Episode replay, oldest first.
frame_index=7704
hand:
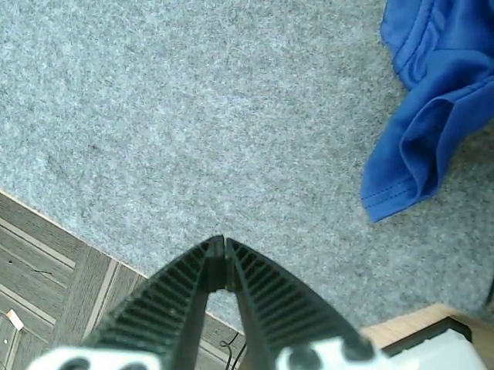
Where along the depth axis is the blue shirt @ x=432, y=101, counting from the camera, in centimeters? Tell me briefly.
It's roughly 17.4 centimetres from the lens.
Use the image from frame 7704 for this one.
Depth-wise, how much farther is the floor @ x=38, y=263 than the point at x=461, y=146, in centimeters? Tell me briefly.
The floor @ x=38, y=263 is farther by 89.9 centimetres.
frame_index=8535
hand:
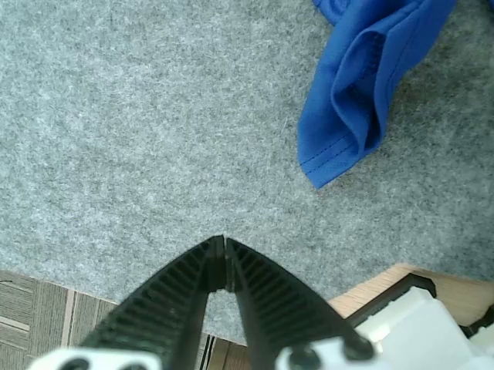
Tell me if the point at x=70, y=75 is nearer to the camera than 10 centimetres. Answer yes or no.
no
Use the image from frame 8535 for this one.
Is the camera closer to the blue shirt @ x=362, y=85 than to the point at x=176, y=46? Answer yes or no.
yes
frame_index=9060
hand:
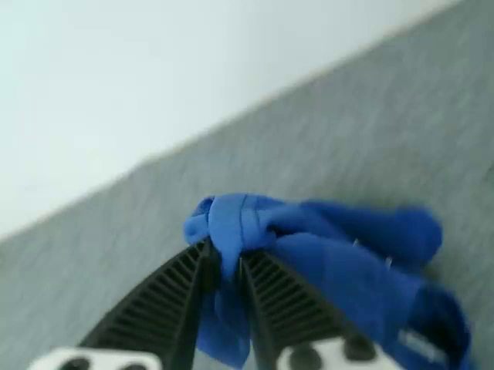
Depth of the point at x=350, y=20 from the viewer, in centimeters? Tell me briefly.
Roughly 47.2 centimetres.
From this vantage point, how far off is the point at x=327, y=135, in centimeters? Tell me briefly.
Roughly 44.9 centimetres from the viewpoint.
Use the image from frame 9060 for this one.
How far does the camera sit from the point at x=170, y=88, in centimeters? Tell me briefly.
Looks like 45.9 centimetres.
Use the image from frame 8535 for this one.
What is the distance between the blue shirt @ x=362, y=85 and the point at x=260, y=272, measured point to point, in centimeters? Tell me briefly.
Best guess: 10.4 centimetres.
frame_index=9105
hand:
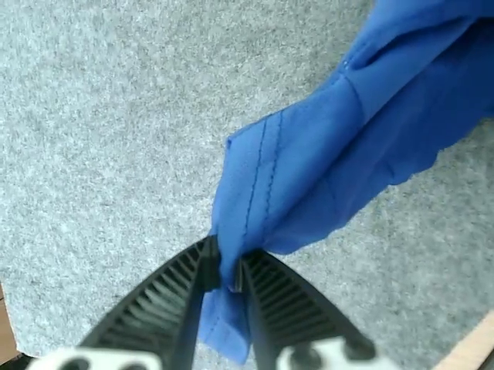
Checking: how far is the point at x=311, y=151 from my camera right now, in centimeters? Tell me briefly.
Around 11.4 centimetres.
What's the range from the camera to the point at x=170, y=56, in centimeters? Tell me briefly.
That's 24.4 centimetres.
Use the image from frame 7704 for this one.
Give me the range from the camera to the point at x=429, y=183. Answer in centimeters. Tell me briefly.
It's 20.0 centimetres away.
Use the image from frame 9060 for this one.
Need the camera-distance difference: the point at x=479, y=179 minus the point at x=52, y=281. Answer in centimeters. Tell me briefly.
Around -11.5 centimetres, I think.
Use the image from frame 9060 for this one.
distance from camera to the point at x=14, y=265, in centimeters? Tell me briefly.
Somewhere near 51.3 centimetres.
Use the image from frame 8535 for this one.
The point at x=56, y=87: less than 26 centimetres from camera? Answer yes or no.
yes
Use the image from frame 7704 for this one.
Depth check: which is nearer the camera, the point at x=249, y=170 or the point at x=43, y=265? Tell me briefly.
Should be the point at x=249, y=170.
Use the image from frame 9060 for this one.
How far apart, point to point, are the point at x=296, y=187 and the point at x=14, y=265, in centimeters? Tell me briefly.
Looks like 42.7 centimetres.
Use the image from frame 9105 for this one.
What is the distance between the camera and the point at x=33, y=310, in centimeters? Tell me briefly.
35.1 centimetres, roughly.
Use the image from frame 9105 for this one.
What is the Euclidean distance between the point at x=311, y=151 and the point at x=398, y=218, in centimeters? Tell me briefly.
approx 11.5 centimetres
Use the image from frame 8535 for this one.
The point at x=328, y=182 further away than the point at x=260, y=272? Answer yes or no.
yes
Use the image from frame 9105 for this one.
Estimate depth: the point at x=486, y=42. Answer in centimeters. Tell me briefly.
Depth: 13.9 centimetres.
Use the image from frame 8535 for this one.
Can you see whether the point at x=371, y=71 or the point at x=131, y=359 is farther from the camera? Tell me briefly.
The point at x=371, y=71, it's more distant.
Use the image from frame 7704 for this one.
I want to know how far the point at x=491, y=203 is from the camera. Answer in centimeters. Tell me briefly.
About 20.7 centimetres from the camera.
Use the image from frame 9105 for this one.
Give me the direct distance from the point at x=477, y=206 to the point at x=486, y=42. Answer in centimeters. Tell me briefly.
That's roughly 8.7 centimetres.
